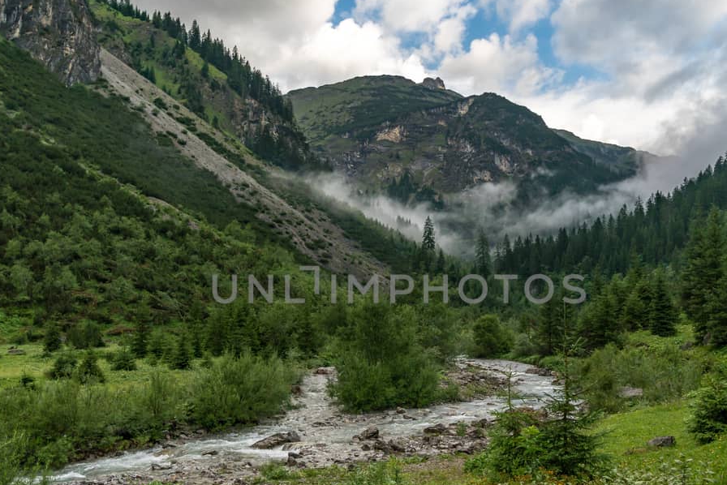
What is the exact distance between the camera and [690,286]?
5275cm

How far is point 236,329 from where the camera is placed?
46320 mm

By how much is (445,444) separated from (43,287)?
167 ft

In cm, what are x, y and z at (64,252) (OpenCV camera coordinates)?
(-3593, 174, 6554)

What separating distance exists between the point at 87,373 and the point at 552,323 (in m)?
51.1

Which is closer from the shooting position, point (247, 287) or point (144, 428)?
point (144, 428)

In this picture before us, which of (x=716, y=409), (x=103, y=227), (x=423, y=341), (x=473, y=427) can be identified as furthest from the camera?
(x=103, y=227)

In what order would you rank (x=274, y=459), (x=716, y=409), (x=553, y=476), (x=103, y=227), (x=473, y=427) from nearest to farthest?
(x=553, y=476), (x=716, y=409), (x=274, y=459), (x=473, y=427), (x=103, y=227)

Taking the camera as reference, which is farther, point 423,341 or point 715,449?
point 423,341

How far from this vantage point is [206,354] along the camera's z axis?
45.9 m

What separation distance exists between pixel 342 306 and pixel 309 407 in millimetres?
28352

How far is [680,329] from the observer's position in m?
51.9

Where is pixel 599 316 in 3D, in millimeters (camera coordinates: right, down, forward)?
(26588, 8570, 55737)

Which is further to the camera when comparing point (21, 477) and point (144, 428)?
point (144, 428)

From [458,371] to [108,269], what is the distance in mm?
46364

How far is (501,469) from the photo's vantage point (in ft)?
42.0

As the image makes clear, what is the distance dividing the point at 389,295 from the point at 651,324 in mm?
30626

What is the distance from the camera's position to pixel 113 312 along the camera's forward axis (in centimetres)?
5979

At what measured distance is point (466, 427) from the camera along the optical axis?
93.3ft

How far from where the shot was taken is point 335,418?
3277 centimetres

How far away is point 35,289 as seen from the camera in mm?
57233

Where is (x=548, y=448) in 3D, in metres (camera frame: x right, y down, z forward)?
(4.45, 4.96, 11.65)

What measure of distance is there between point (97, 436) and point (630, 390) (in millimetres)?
30331
